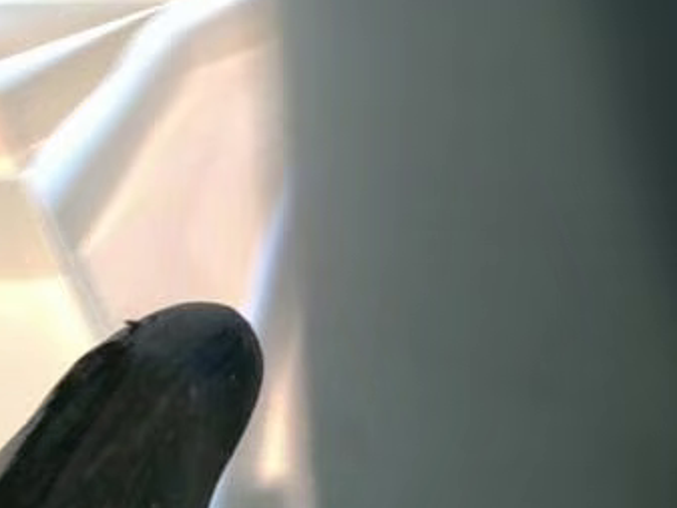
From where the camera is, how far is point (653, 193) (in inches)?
1.88

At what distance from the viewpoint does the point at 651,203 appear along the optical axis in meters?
0.048

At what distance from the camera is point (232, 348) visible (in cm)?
8.7

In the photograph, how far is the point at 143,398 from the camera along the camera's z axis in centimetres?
7.2

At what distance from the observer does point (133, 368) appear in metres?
0.076

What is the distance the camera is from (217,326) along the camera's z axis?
90 millimetres

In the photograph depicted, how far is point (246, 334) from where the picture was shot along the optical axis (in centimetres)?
9.3
